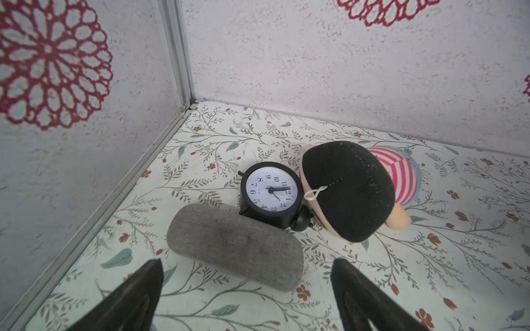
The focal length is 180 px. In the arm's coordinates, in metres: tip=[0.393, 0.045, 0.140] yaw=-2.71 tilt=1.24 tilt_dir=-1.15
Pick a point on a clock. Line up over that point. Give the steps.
Clock: at (270, 190)
Spot straight below the gripper: (249, 312)
Offset right in the image ~ 0.027 m
Offset up in the image ~ 0.122 m
Image right, in the arm's axes = (cos(yaw), sin(yaw)) = (cos(-2.71), sin(-2.71)) = (-0.908, -0.418)
Image up, in the arm's axes = (-sin(yaw), cos(yaw)) = (0.418, -0.908)
Move = offset right * image right + offset up * image up = 0.027 * (-0.908, -0.418) + 0.122 * (0.418, -0.908) = (0.026, -0.122) m
Goal = tip + move = (0.393, 0.045) + (0.026, -0.122) = (0.419, -0.077) m
Distance to move = sqrt(0.026**2 + (-0.122)**2) = 0.125 m
Lined up already (within 0.02 m)? 0.125 >= 0.02, so no
